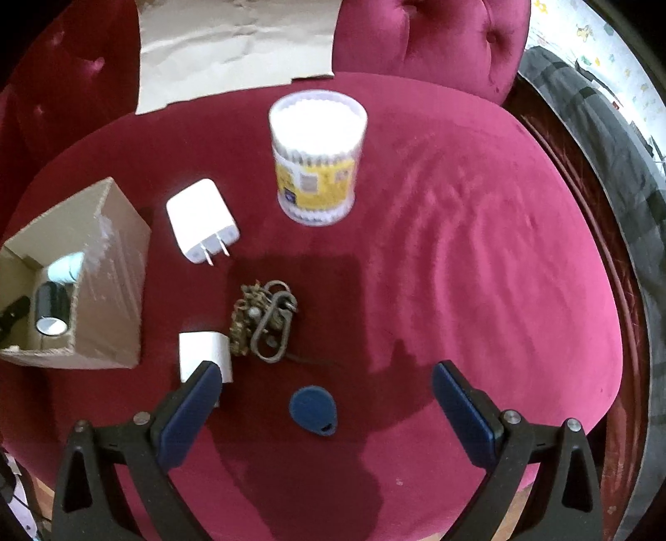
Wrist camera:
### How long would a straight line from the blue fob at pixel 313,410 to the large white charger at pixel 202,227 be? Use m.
About 0.136m

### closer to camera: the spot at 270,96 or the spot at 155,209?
The spot at 155,209

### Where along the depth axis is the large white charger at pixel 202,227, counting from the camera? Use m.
About 0.152m

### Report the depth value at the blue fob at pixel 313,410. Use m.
About 0.137m

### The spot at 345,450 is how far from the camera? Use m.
About 0.135m

